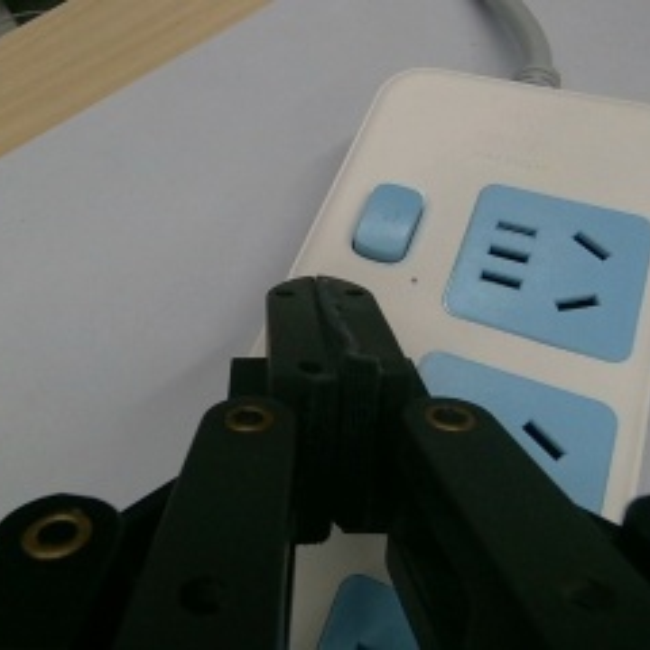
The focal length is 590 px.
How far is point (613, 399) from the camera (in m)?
0.10
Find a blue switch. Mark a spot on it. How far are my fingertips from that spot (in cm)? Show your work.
Where the fingertips would meet: at (326, 335), depth ~ 11.2 cm
Blue switch: at (394, 204), depth ~ 12.7 cm
Forward = object depth - fingertip depth = 12.7 - 11.2 = 1.5 cm
Right of the fingertips ~ 1.6 cm
Down from the fingertips ~ -2.8 cm
Total distance = sqrt(forward**2 + right**2 + down**2) = sqrt(1.5**2 + 1.6**2 + (-2.8)**2) = 3.6 cm
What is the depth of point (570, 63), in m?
0.18
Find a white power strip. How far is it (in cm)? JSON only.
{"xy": [502, 215], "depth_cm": 12.4}
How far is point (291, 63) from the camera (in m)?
0.20
